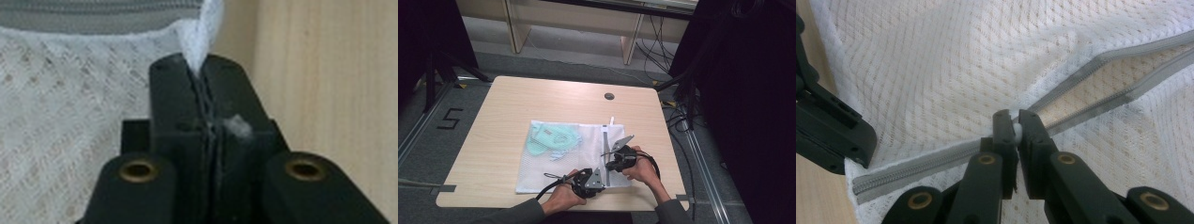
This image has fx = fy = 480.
From the lens, the grey zip at pixel 73,3 is about thirteen centimetres away.
Judging by eye, the spot at 269,158 is seven centimetres from the camera.
Of the spot at 231,161 and the spot at 152,40, the lower depth value goes to the spot at 231,161.
Between the spot at 16,223 and the spot at 247,93, the one that lies farther from the camera is the spot at 16,223.
